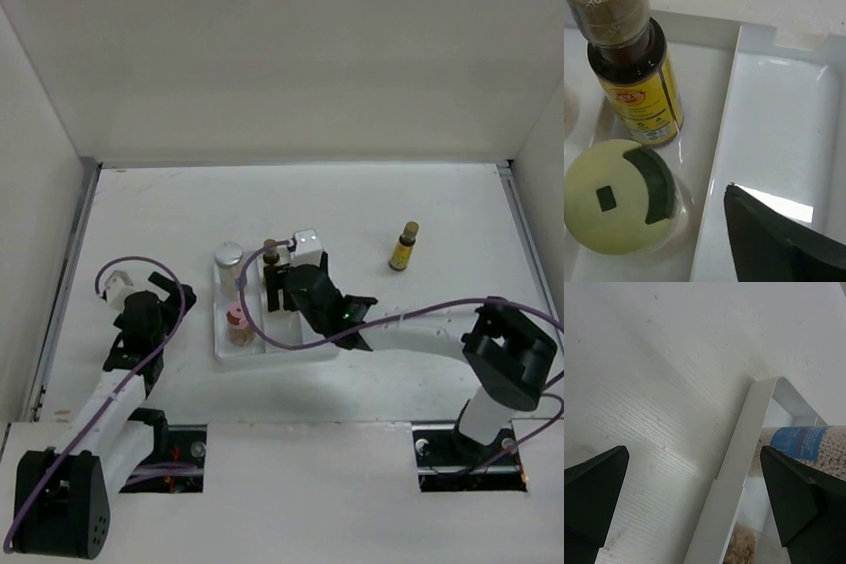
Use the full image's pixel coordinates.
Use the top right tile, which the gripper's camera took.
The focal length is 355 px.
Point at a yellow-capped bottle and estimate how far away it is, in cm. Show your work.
Pixel: (616, 197)
Edge pixels: (621, 254), (635, 142)
Apparent size = sqrt((635 - 621)**2 + (254 - 142)**2) = 113 px
True size ~ 4.5 cm
Depth = focal length * true size / apparent size = 355 * 4.5 / 113 = 14.1 cm
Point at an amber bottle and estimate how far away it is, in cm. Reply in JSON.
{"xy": [634, 85], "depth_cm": 16.1}
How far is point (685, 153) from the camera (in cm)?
25.3
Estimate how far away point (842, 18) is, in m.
0.27
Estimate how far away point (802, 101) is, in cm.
25.1
